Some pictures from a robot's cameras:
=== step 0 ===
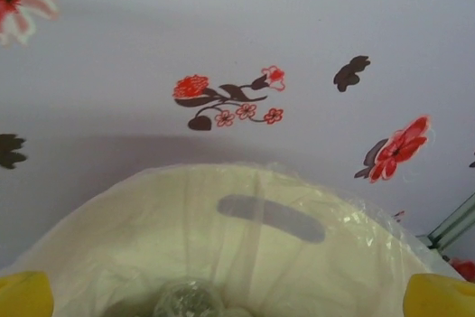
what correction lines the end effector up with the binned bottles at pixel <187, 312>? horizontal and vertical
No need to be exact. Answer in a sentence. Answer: Correction is 4 centimetres left and 20 centimetres down.
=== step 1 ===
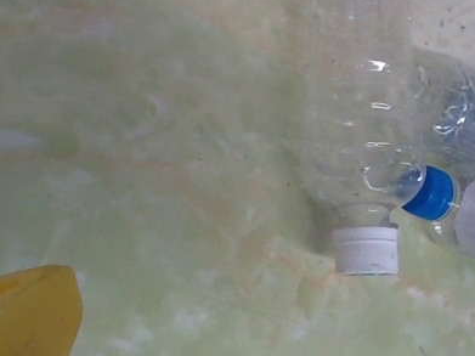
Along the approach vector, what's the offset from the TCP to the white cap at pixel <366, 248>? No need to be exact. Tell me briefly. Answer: 9 centimetres ahead.
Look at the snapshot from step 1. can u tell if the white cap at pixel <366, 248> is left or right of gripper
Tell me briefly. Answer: Right, judging by the image.
